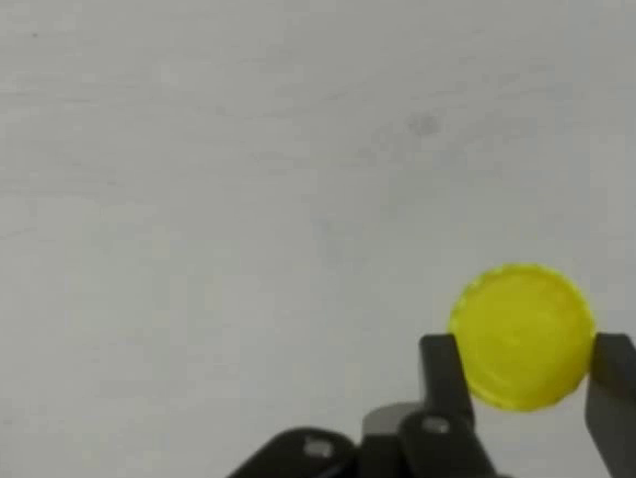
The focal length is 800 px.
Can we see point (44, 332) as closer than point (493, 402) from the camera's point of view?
No

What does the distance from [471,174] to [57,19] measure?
115mm

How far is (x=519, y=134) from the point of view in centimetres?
21.4

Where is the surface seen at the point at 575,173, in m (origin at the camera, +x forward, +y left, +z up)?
(0.215, -0.070, 0.018)

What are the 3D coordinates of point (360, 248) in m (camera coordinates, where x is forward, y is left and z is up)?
(0.224, -0.012, -0.003)

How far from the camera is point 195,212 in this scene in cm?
22.6

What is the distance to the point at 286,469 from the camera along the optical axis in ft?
0.368

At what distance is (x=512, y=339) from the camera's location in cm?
16.2

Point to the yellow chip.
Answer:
(520, 328)

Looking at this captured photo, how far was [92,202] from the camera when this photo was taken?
0.747 feet

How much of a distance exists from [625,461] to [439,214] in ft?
0.316

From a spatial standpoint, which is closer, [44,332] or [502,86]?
[502,86]

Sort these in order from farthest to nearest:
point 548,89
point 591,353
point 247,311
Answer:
point 247,311 > point 548,89 > point 591,353

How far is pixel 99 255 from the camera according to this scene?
9.09 inches

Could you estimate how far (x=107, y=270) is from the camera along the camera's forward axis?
23.2 cm

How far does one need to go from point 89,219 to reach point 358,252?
0.075m

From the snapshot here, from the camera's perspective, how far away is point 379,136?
0.217 metres

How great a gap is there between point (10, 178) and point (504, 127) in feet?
0.441
